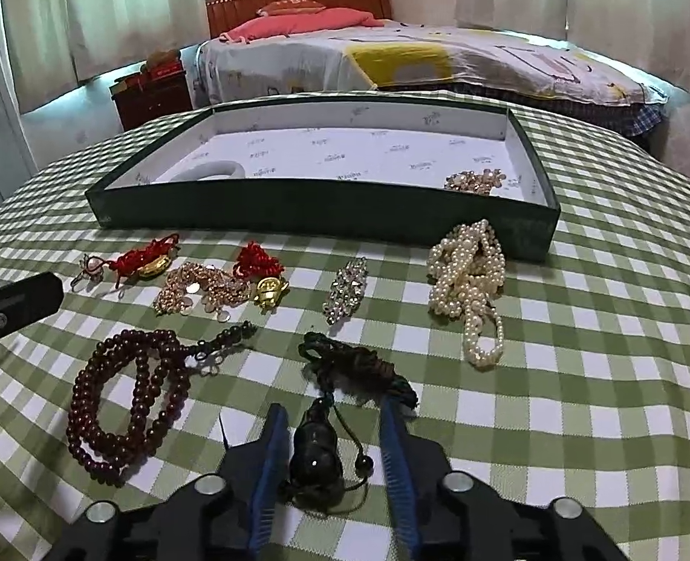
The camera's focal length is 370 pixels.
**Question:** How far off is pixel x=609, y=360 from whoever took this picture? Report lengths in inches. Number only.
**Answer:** 5.3

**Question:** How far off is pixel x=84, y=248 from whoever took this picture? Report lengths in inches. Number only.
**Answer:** 9.5

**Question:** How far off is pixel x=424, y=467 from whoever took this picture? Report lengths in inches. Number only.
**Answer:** 3.1

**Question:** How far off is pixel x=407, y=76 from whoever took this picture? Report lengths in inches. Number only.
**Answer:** 24.1

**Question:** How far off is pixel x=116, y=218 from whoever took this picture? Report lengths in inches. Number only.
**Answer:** 9.7

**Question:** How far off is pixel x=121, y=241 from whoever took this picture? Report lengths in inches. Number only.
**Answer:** 9.4

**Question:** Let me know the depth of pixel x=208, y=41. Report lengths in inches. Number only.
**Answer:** 75.7

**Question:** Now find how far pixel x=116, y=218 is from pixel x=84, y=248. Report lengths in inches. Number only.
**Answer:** 1.5

